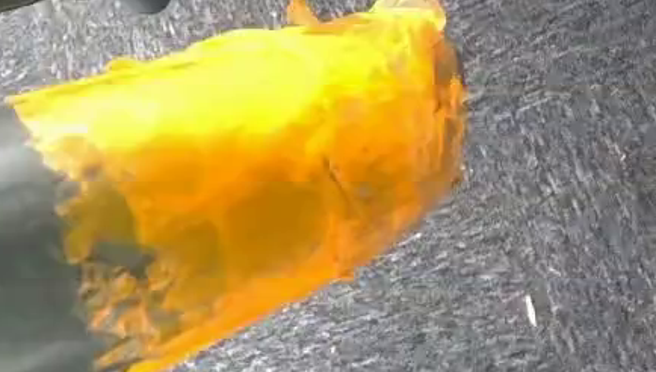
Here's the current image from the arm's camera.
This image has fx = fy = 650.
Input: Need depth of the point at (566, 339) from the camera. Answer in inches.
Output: It's 21.9 inches away.
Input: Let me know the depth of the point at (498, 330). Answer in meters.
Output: Depth: 0.576 meters.
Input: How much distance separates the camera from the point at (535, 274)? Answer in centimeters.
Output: The camera is 57.0 centimeters from the point at (535, 274).
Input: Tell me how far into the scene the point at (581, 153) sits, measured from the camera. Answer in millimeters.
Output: 568 millimeters, roughly.
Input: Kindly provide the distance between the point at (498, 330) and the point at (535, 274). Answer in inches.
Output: Roughly 2.2 inches in a straight line.
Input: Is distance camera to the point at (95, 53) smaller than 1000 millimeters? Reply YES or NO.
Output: YES
